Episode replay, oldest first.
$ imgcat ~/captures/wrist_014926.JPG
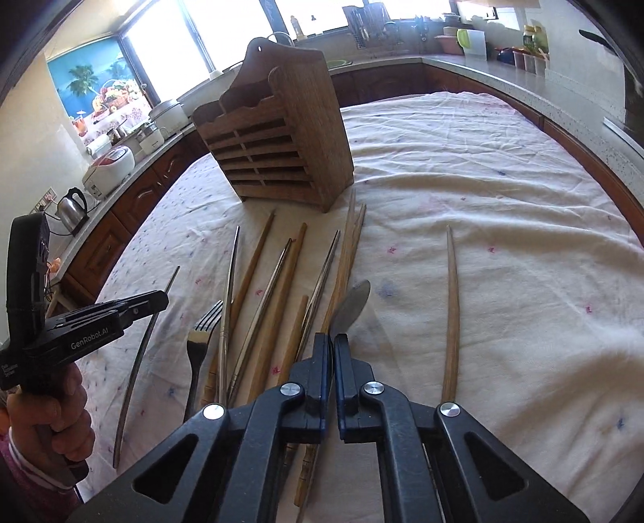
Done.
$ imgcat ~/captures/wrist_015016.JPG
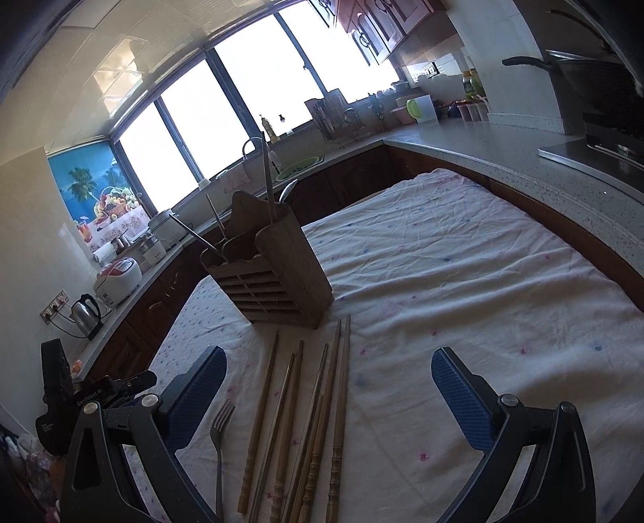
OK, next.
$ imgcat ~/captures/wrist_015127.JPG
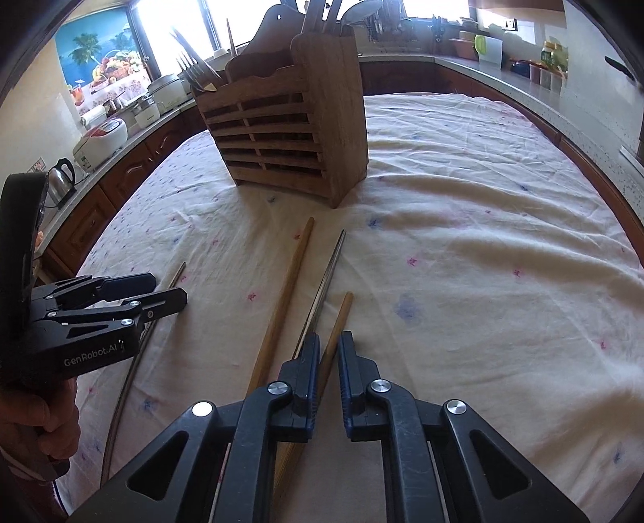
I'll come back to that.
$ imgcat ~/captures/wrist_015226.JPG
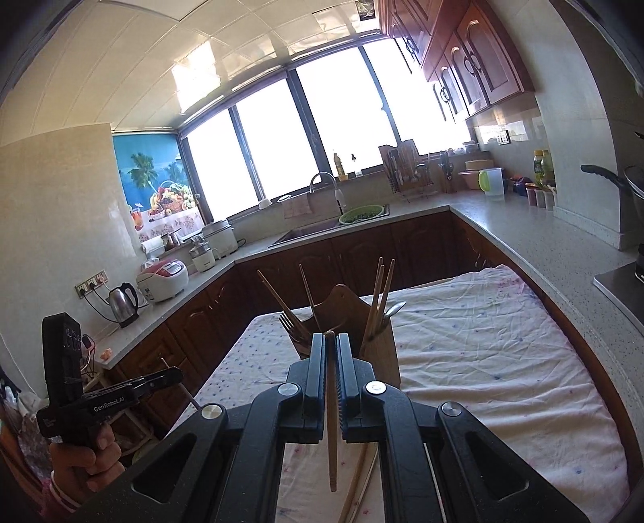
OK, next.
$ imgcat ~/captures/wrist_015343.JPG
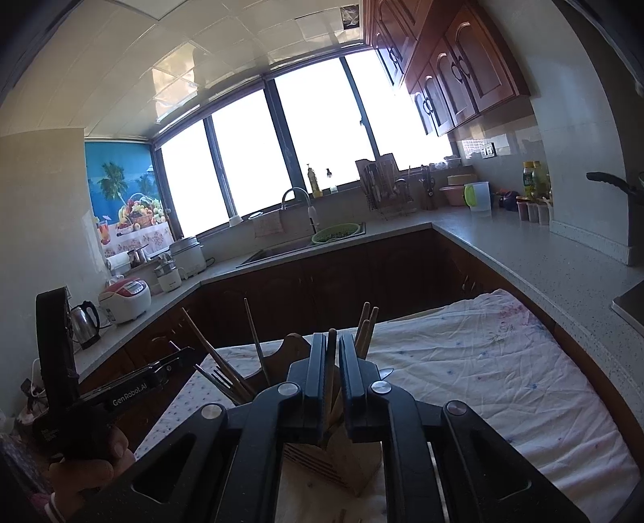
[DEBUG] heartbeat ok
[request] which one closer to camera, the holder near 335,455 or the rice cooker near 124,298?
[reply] the holder
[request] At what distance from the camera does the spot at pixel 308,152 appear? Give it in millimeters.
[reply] 1803 mm
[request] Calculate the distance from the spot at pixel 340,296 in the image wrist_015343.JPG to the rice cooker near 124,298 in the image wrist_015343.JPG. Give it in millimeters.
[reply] 1169 mm
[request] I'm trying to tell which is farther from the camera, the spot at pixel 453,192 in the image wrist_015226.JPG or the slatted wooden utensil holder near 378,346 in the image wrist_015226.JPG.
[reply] the spot at pixel 453,192 in the image wrist_015226.JPG
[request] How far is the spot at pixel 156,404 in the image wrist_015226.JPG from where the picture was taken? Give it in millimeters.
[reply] 848 mm
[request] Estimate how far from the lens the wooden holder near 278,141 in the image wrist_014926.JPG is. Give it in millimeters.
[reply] 183 mm
